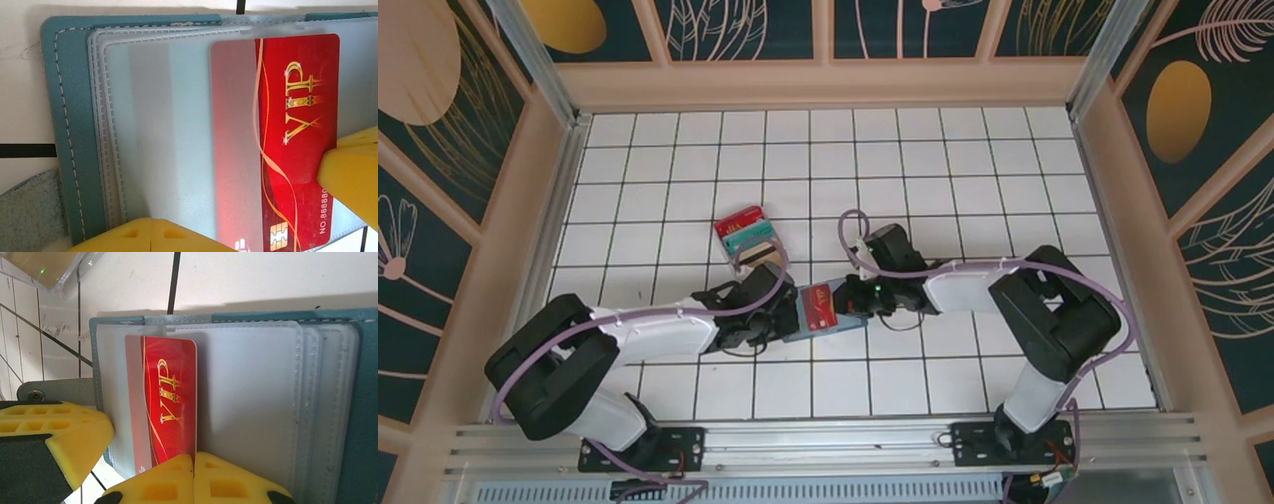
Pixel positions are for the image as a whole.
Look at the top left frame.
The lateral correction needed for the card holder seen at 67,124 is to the left.
